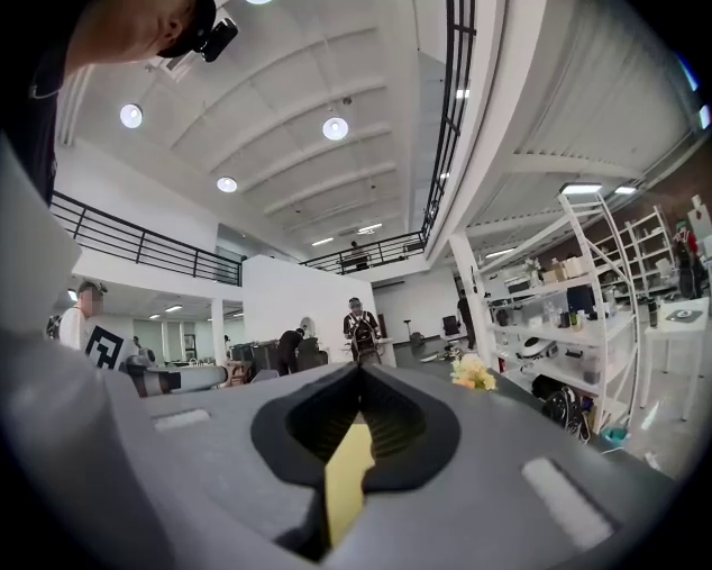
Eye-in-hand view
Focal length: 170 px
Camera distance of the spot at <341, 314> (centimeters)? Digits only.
384.1
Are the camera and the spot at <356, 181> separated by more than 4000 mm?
yes
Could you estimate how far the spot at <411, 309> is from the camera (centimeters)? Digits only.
582.5
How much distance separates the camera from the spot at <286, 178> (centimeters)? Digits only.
511.0
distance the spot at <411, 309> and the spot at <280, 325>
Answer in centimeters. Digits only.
429.4
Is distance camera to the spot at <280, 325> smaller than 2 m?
no
